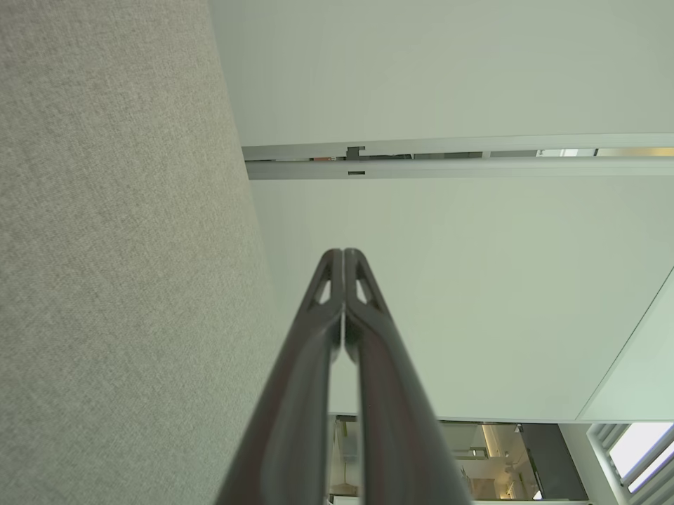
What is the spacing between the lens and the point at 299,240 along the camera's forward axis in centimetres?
78.5

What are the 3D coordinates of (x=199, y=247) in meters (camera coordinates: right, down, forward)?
(-0.110, -0.004, 0.270)

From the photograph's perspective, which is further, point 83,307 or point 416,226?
point 416,226

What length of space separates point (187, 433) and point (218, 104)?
0.933 feet

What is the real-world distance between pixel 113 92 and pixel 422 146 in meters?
0.556

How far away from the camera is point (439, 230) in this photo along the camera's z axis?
2.432 feet

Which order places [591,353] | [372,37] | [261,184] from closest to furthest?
[372,37] → [261,184] → [591,353]

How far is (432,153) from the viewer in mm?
661

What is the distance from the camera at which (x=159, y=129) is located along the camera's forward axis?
0.220m

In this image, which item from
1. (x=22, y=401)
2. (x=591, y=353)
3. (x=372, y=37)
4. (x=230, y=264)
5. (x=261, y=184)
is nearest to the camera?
(x=22, y=401)

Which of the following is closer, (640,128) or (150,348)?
(150,348)

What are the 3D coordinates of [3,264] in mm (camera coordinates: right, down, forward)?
(-131, 5, 127)

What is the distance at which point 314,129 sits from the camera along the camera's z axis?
0.638m

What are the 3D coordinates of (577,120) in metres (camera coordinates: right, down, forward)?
(0.430, -0.236, 0.596)

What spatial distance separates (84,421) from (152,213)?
12.0 cm

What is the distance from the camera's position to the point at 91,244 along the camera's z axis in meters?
0.167

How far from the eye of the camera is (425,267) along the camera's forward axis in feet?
2.618

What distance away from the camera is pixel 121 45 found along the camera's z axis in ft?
0.605

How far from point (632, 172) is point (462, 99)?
369mm

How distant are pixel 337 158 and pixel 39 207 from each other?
1.878 feet

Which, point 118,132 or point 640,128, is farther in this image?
point 640,128

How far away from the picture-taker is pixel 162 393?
0.223 metres

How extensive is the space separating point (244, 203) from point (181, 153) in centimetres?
13.9
